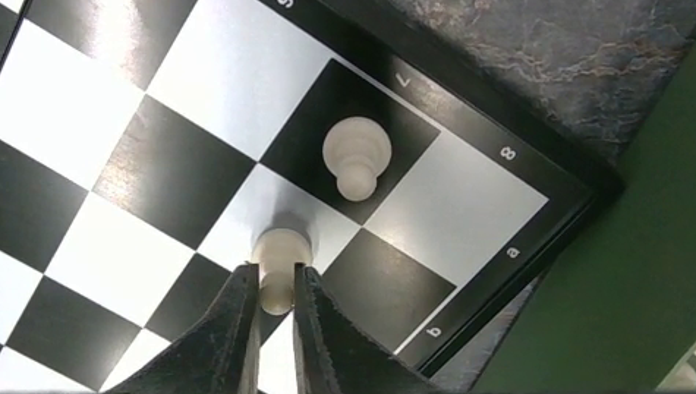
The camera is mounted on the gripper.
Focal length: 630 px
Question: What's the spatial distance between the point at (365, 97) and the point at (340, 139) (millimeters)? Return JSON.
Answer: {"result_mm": 11}

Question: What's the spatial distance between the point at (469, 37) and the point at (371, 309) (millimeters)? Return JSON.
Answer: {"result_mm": 76}

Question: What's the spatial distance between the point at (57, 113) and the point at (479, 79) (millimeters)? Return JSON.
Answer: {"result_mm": 101}

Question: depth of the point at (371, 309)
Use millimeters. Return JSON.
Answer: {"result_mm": 175}

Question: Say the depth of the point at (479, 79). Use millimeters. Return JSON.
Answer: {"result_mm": 151}

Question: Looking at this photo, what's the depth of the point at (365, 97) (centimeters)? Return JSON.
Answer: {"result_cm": 14.8}

